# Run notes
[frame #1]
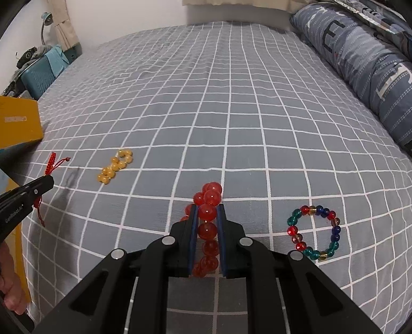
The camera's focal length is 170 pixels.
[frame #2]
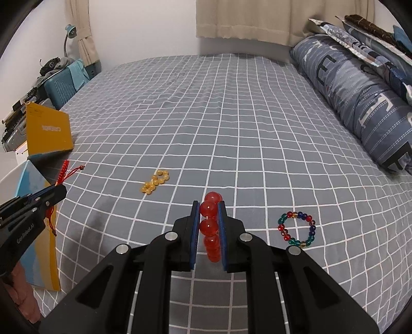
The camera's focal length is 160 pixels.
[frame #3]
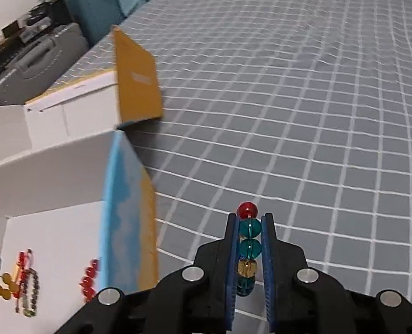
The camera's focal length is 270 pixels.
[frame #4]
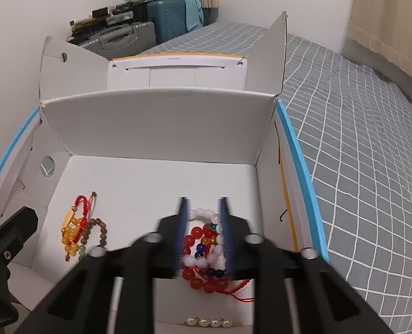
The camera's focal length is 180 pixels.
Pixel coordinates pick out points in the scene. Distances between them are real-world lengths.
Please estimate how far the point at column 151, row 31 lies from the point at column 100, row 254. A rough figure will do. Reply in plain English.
About 986 mm apart.
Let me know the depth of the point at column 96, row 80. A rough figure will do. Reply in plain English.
About 334 mm.
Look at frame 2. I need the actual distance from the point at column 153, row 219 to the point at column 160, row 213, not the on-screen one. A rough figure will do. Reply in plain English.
Somewhere around 15 mm.
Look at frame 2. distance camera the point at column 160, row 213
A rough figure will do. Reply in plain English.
Somewhere near 228 mm.
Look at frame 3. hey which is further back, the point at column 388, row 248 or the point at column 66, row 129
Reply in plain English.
The point at column 66, row 129 is farther.
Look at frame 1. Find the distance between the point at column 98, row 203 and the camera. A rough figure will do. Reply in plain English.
Roughly 162 mm.
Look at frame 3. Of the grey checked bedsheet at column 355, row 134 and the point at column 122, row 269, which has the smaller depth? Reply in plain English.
That would be the point at column 122, row 269.
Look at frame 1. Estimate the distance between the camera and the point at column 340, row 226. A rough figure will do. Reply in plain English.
Roughly 127 mm.
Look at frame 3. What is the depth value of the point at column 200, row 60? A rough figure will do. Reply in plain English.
Its depth is about 638 mm.
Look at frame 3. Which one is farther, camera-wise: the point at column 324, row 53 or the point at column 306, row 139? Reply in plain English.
The point at column 324, row 53 is the more distant one.
